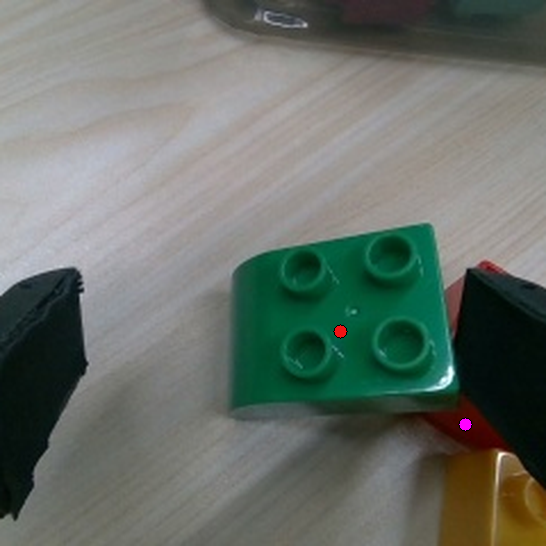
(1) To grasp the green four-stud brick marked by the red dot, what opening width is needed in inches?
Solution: 1.7 inches
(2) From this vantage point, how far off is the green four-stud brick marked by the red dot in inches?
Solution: 4.0 inches
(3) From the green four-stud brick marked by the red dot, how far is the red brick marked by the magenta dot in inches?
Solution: 1.5 inches
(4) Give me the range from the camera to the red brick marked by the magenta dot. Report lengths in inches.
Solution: 4.3 inches
